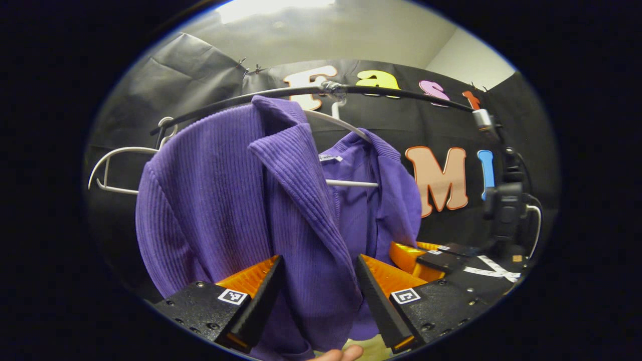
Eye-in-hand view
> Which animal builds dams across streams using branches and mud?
The beaver
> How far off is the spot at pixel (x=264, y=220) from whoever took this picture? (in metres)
0.113
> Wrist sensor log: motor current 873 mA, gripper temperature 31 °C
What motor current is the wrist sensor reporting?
873 mA
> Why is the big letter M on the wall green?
It's actually orange-pink, not green.
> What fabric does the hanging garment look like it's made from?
It looks like it's made of ribbed corduroy.
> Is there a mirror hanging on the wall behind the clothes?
No, the wall behind has a black covering with colourful letters on it.
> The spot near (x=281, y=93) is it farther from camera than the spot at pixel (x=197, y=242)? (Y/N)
Y.
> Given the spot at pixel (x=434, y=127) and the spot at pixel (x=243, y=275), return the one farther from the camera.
spot at pixel (x=434, y=127)
